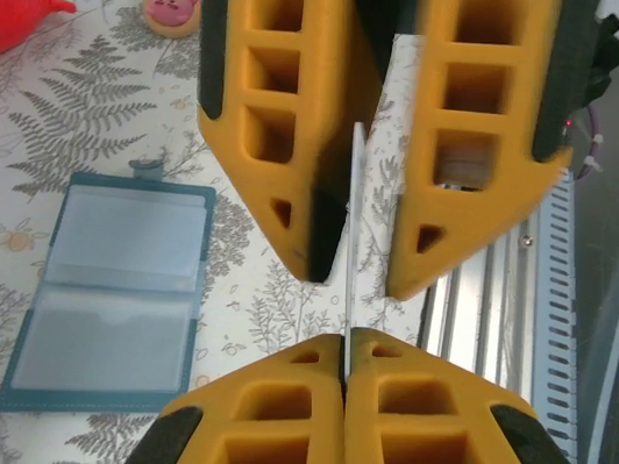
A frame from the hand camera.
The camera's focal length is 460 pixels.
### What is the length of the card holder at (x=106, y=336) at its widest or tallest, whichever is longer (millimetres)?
Roughly 155 millimeters at its longest.

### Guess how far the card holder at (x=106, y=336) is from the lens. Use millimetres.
Around 289 millimeters.

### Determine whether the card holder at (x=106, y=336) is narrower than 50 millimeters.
No

